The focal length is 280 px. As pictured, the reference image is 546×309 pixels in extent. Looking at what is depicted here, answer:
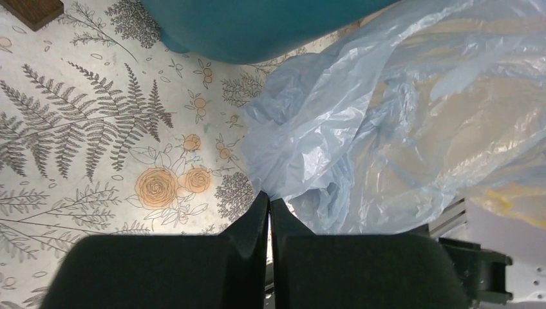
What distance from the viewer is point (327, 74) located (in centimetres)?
15.5

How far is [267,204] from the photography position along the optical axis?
0.400 ft

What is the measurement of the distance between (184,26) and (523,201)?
61.6 centimetres

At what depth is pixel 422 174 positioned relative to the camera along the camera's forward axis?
216mm

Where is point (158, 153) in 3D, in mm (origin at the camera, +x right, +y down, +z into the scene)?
(-113, -4, 269)

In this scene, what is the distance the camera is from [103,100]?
0.800ft

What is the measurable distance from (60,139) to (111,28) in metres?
0.110

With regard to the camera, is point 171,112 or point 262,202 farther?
point 171,112

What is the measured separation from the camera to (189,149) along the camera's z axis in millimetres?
288

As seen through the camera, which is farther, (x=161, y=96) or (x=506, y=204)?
(x=506, y=204)

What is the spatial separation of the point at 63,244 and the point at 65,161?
0.067 m

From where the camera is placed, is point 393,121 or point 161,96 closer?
point 393,121

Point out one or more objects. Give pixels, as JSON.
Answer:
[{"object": "brown block", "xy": [29, 11]}]

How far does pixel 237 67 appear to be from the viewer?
1.074 feet

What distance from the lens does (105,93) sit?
0.804ft

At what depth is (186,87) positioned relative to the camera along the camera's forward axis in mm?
289

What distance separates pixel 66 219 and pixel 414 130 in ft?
0.947

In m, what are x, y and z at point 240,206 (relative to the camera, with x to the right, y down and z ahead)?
(-0.039, 0.056, 0.319)
